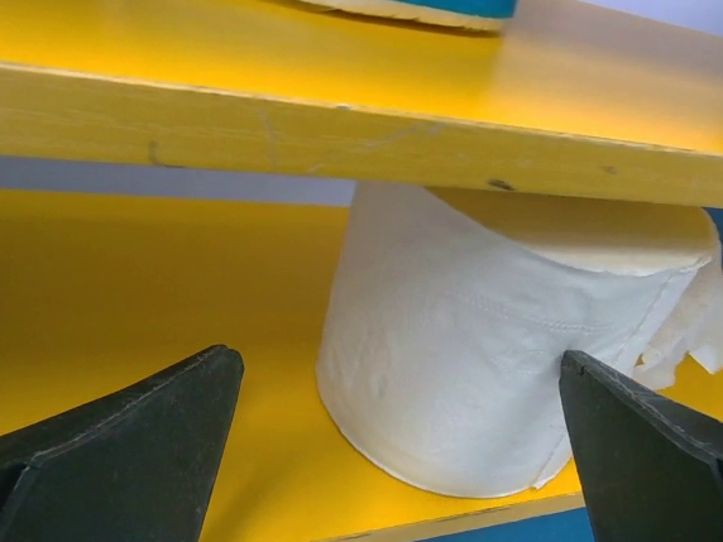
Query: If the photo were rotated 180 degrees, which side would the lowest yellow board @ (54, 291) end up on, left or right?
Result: right
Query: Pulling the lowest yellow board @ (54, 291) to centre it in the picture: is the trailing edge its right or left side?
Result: left
